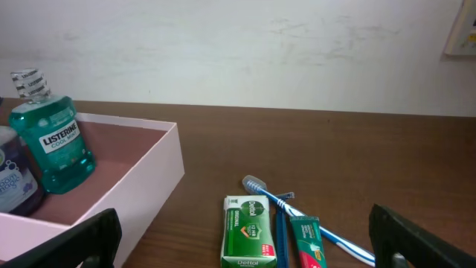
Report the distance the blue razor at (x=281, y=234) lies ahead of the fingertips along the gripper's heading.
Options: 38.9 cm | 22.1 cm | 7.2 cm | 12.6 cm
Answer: 12.6 cm
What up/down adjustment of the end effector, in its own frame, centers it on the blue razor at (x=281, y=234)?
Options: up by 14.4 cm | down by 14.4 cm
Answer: down by 14.4 cm
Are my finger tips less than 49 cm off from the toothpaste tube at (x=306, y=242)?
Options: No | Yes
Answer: Yes
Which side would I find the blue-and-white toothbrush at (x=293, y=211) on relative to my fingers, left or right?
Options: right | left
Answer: right
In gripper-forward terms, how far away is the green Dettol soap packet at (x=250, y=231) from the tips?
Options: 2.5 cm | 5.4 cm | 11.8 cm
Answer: 11.8 cm
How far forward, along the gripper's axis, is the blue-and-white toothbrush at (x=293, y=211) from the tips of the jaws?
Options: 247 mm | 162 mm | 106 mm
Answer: 162 mm
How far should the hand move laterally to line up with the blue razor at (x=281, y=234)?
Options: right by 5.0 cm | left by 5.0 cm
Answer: right by 5.0 cm
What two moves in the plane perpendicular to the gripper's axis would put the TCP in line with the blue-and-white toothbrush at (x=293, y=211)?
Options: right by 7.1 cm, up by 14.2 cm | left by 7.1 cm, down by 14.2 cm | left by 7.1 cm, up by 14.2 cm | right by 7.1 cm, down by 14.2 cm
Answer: right by 7.1 cm, down by 14.2 cm
